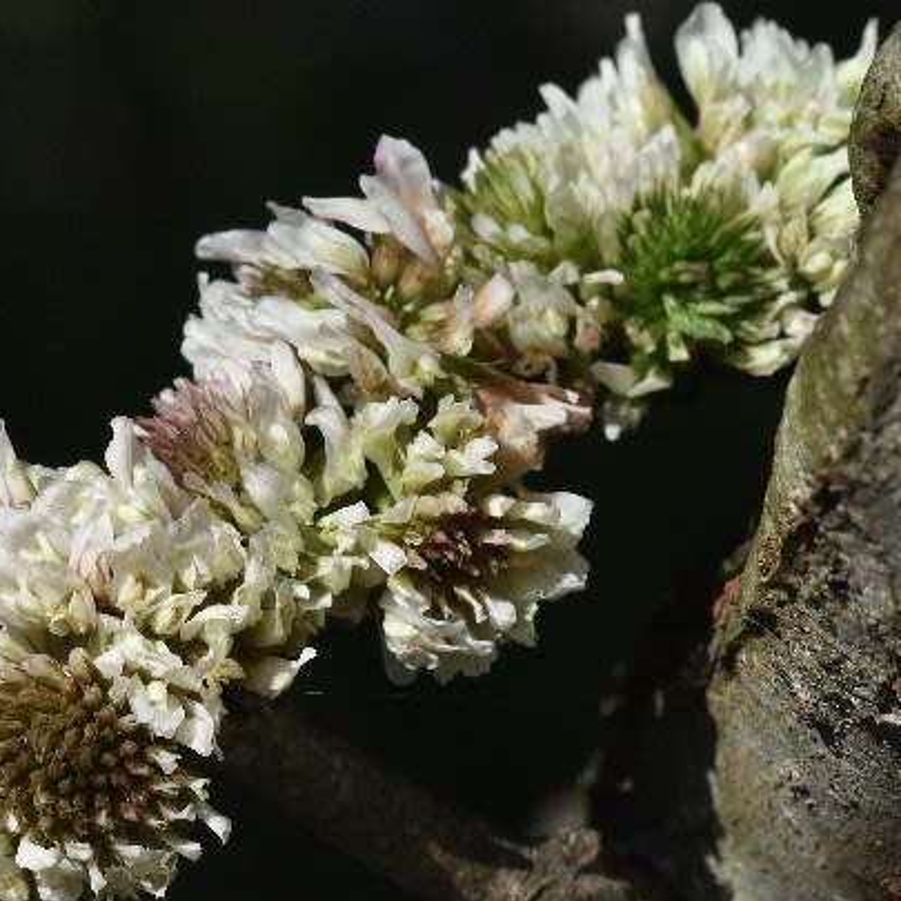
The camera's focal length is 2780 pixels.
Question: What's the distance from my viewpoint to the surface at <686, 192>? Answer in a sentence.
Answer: From the viewpoint of this photo, the surface at <686, 192> is 21.4 centimetres away.

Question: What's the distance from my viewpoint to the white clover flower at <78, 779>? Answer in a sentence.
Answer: From the viewpoint of this photo, the white clover flower at <78, 779> is 19.4 centimetres away.

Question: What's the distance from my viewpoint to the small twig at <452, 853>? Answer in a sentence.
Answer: From the viewpoint of this photo, the small twig at <452, 853> is 21.6 centimetres away.

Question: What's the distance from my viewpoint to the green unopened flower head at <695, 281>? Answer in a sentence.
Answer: From the viewpoint of this photo, the green unopened flower head at <695, 281> is 21.1 centimetres away.

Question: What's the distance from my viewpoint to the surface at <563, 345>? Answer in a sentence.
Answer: From the viewpoint of this photo, the surface at <563, 345> is 20.8 centimetres away.

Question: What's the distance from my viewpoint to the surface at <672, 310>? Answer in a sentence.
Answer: From the viewpoint of this photo, the surface at <672, 310> is 21.2 centimetres away.

